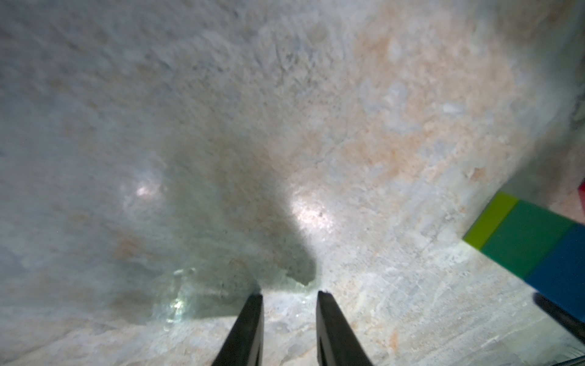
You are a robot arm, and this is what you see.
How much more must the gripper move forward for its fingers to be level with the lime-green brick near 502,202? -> 0.032 m.
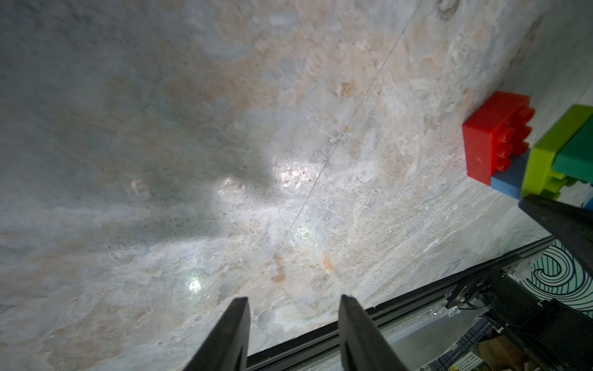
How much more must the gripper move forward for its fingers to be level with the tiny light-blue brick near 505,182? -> 0.076 m.
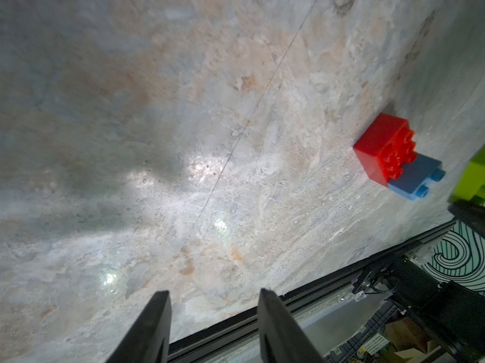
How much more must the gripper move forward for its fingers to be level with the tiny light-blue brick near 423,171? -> 0.088 m.
